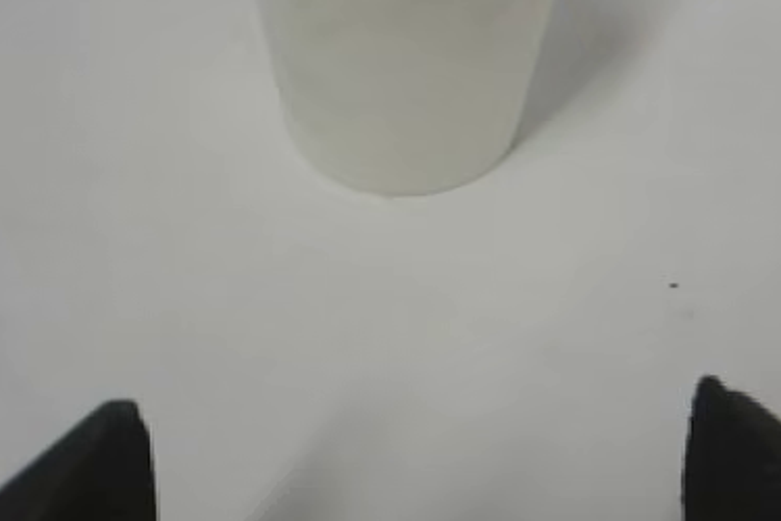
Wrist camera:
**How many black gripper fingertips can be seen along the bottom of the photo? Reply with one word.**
Two

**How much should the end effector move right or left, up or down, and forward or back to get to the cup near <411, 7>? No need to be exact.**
0 mm to the left, 40 mm up and 69 mm forward, relative to the hand.

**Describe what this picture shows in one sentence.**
The lower part of a pale, cup-like container stands on a plain white surface, with two dark gripper tips showing at the bottom corners.

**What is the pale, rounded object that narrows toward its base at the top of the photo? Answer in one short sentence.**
It looks like a whitish cup.

